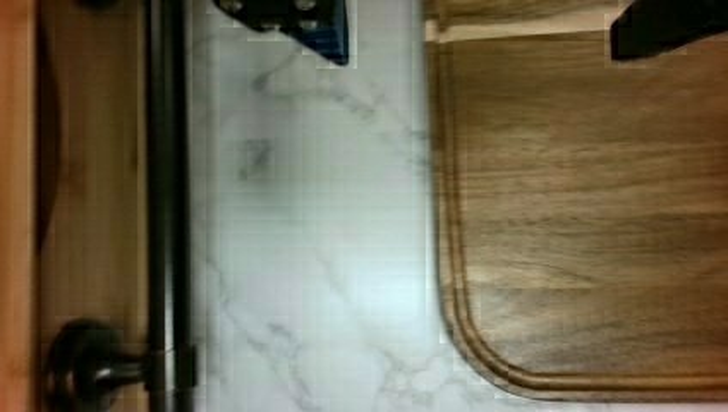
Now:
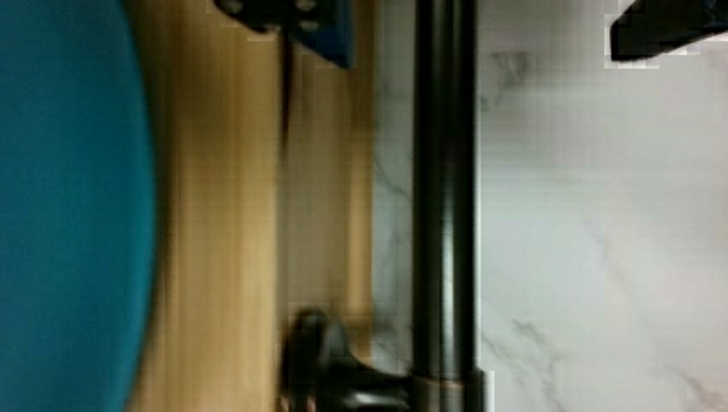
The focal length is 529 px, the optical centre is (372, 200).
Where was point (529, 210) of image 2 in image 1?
[277, 245]
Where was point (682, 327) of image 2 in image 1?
[377, 316]
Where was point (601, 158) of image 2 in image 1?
[321, 206]
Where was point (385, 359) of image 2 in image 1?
hidden
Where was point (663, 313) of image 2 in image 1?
[365, 308]
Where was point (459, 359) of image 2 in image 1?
[175, 337]
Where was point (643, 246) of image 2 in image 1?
[349, 263]
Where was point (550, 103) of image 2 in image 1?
[287, 171]
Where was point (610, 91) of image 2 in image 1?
[324, 161]
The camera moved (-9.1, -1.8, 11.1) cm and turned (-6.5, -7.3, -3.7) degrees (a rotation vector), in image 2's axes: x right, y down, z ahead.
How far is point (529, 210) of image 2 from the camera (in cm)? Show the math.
In image 1: (277, 245)
Lens distortion: small
Without the rotation = (277, 245) rotated by (6.5, 7.3, 3.7) degrees = (345, 181)
Shift in x = 345 - 529 = -184 px
Pixels from centre = 345 - 372 = -27 px
Depth = (focal length * move right - pixels from centre * move ahead) / shift = (529 * (-9.1) - (-27) * 11.1) / (-184) = (-4813.9 - (-299.7)) / (-184) = -4514.2 / (-184) = 24.5 cm
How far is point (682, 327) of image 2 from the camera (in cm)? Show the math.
In image 1: (377, 316)
Lens distortion: small
Without the rotation = (377, 316) rotated by (6.5, 7.3, 3.7) degrees = (439, 257)
Shift in x = 439 - 682 = -243 px
Pixels from centre = 439 - 372 = 67 px
Depth = (focal length * move right - pixels from centre * move ahead) / shift = (529 * (-9.1) - 67 * 11.1) / (-243) = (-4813.9 - 743.7) / (-243) = -5557.6 / (-243) = 22.9 cm
